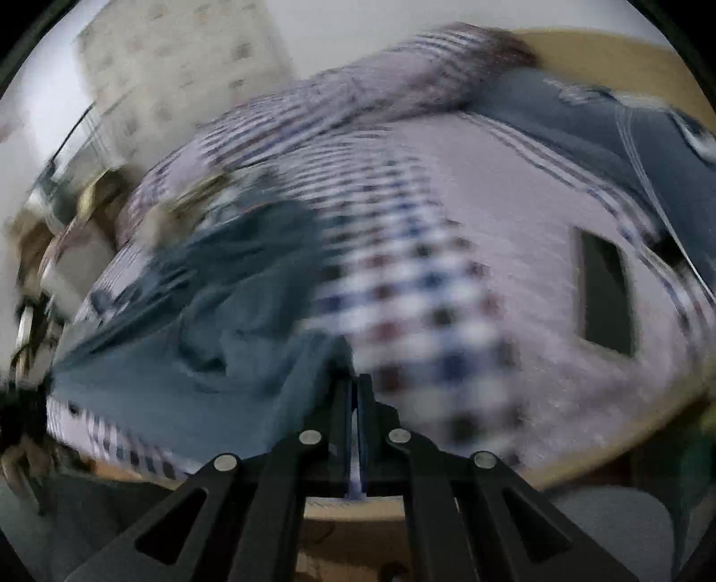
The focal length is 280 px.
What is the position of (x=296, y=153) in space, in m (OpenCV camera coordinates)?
(-0.178, -0.493, 0.760)

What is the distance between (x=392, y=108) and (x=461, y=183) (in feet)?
1.85

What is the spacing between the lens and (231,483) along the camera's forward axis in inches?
2.19

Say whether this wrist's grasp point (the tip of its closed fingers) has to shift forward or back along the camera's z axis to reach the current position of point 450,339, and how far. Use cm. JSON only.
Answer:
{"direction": "forward", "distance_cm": 8.6}

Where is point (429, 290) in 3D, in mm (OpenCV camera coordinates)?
(71, -18, 252)

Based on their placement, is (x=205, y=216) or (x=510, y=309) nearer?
(x=510, y=309)

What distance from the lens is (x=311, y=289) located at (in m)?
0.30

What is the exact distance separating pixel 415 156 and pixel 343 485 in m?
0.61

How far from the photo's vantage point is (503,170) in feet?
1.34

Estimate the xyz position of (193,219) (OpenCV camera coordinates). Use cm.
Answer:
(-38.8, -21.9, 56.2)

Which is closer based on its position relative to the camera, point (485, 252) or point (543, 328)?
point (543, 328)

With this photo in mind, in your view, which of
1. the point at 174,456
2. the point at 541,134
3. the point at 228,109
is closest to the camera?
the point at 174,456

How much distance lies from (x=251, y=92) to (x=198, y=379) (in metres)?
1.43

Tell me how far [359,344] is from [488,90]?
995mm

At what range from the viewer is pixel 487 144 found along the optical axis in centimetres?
49.9

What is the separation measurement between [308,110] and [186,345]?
85.5 centimetres

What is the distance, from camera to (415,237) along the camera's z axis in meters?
0.32

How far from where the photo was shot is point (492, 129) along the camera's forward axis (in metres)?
0.57

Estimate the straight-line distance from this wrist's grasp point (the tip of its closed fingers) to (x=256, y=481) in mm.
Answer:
74

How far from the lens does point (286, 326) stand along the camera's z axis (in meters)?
0.27

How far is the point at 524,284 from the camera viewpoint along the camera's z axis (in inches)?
8.75

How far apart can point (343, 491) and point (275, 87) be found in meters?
1.52

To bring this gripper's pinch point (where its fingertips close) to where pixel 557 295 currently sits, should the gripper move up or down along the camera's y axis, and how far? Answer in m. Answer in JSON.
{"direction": "up", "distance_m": 0.050}

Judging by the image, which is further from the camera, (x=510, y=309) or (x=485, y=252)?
(x=485, y=252)

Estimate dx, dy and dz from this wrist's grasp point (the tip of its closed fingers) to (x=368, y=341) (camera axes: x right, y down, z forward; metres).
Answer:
(0.012, -0.010, 0.106)

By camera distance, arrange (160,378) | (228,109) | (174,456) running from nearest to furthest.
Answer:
(174,456) < (160,378) < (228,109)

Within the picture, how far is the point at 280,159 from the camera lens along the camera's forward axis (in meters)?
0.78
